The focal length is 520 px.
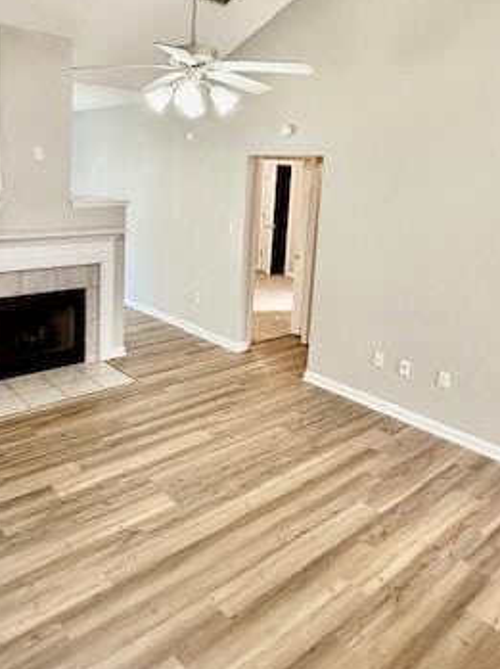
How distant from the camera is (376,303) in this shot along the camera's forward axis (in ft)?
15.5

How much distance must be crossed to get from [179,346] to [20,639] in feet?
12.8

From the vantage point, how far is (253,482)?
3610 millimetres

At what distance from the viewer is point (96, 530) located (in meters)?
3.00

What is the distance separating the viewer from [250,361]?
5.78 meters

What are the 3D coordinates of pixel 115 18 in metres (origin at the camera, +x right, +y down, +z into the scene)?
(-1.16, -2.77, 4.01)

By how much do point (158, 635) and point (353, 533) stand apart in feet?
4.19

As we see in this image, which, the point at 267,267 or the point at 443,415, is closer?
the point at 443,415

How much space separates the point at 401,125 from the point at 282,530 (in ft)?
10.3

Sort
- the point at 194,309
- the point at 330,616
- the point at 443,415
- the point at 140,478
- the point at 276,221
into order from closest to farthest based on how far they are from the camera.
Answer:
the point at 330,616 < the point at 140,478 < the point at 443,415 < the point at 194,309 < the point at 276,221

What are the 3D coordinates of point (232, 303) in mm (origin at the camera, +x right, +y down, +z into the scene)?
(-230, -388, 5932)

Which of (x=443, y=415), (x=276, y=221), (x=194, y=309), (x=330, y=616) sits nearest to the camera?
(x=330, y=616)

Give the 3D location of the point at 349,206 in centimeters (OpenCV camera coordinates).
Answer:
(87, -119, 470)

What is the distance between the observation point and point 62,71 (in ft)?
13.7

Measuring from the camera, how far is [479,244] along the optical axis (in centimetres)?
403

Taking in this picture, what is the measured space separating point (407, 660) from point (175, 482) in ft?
5.04

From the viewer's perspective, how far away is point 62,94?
167 inches

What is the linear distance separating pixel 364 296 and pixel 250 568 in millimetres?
2647

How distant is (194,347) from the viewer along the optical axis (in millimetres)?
6026

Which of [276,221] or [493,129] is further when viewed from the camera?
[276,221]

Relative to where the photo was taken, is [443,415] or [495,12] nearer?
[495,12]

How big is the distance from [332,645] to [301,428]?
1.95m

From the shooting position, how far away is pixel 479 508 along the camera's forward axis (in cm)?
367
